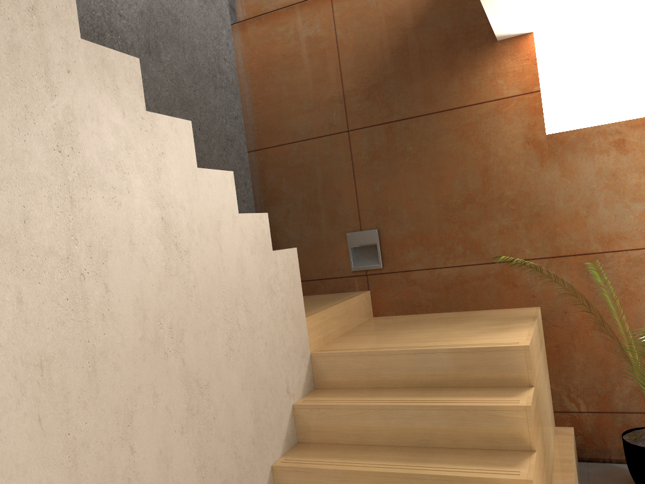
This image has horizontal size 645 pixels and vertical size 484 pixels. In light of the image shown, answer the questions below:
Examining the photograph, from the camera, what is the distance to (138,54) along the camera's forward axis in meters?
3.10

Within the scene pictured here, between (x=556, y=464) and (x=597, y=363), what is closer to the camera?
(x=556, y=464)

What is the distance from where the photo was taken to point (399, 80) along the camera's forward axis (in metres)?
3.58

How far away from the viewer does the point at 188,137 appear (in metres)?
2.11

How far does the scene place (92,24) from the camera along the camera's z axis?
2.81 m

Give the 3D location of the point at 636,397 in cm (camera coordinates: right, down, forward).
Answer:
(177, 88, 314)

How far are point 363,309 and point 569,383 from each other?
50.7 inches

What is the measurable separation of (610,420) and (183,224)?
268cm

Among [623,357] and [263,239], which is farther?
[623,357]

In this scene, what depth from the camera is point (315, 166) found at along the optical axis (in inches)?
152

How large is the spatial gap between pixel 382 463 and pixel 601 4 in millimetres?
2562

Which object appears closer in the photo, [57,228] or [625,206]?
[57,228]

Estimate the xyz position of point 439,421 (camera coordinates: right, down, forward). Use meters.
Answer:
(0.49, 0.75, 2.33)

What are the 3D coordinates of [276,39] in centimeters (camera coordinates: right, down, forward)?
(-32, -142, 391)

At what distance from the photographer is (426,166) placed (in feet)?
11.6

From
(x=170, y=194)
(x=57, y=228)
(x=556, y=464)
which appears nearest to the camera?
(x=57, y=228)

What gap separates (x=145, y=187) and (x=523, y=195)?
231 cm

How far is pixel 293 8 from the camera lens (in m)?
3.85

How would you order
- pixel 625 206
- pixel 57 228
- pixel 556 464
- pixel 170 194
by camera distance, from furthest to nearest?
pixel 625 206
pixel 556 464
pixel 170 194
pixel 57 228

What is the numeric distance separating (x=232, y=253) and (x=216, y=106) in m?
1.78

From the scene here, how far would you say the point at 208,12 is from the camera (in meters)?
3.80

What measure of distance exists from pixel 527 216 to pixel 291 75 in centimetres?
184

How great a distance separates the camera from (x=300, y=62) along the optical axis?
3.85 meters
